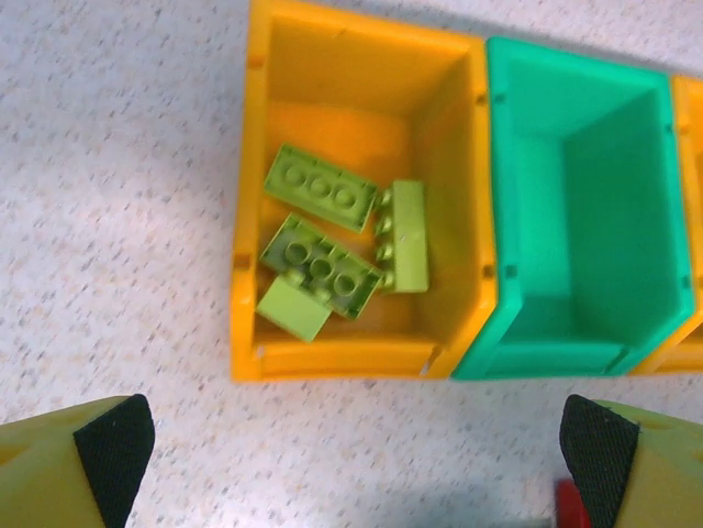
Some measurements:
Prompt: Answer this for the image: the green bin at (516, 220) closer to the camera than the desk at (110, 165)? True or false?
Response: true

Prompt: What's the range from the camera to the point at (625, 107)? I need it in inches. Just the number.
Response: 10.4

Prompt: What distance separates the point at (355, 449) from the camera? I need it in inches. Just the number.
Response: 10.0

Prompt: Has the point at (98, 314) got more than 20 inches of space between it and the camera? True or false?
Response: false

Prompt: Could you estimate how far the point at (311, 309) is from the camera? I need it in inches. Just the number.
Response: 8.1

Prompt: Quick check: how far is the point at (311, 309) from the green bin at (516, 220)? I need it in inches. Just the number.
Response: 4.3

Prompt: The point at (508, 232) is how far from the camera? I need it in inches. Just the number.
Response: 8.0

Prompt: Let me check the distance from the desk at (110, 165) to the point at (625, 107). I need it in inches. Just the number.
Response: 12.3

